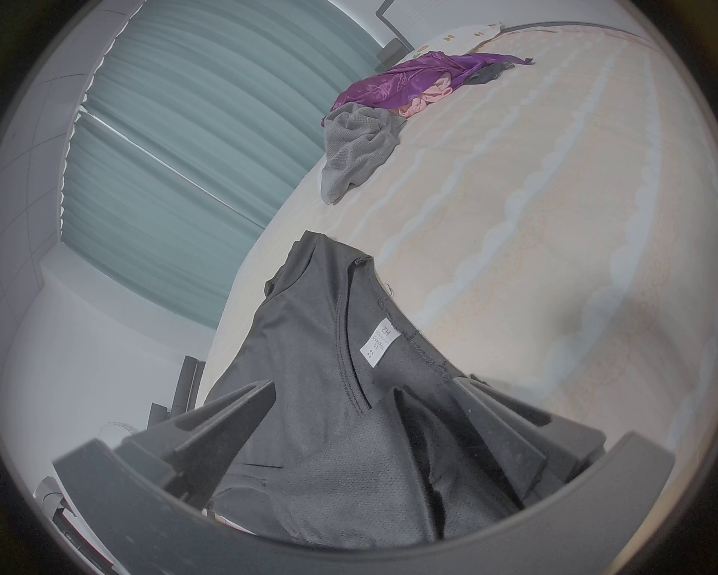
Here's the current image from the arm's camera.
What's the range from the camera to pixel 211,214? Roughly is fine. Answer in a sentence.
The camera sees pixel 211,214 at a depth of 137 cm.
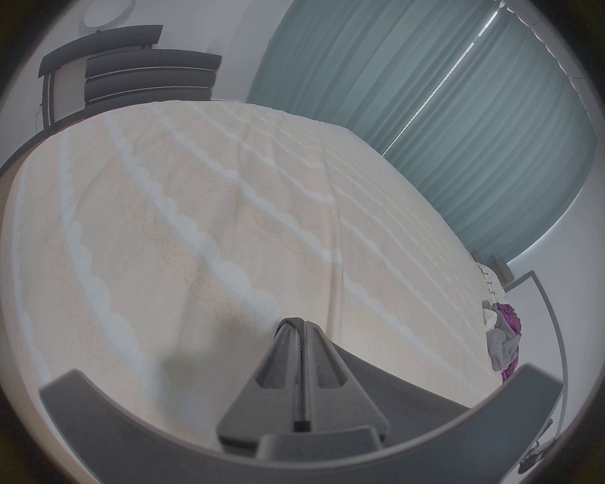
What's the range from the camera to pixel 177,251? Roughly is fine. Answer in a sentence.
The camera sees pixel 177,251 at a depth of 9 cm.
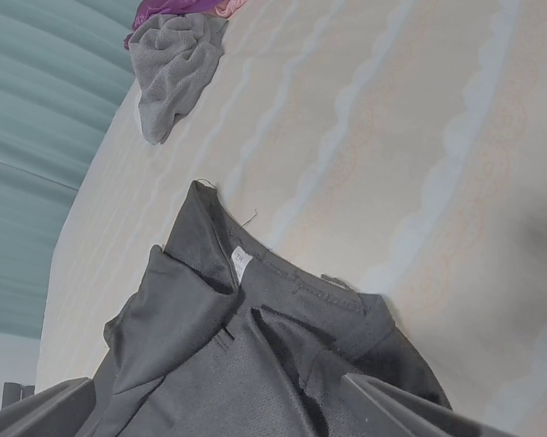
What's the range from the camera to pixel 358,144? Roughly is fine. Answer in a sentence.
The camera sees pixel 358,144 at a depth of 16 cm.
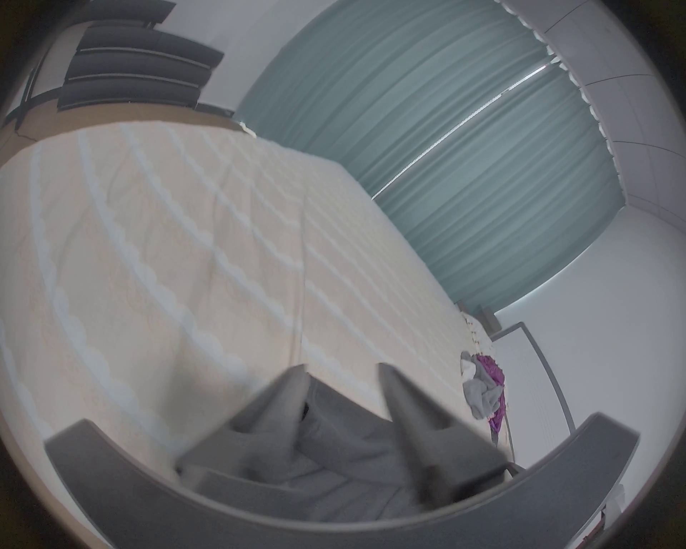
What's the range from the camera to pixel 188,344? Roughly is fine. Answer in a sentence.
The camera sees pixel 188,344 at a depth of 11 cm.
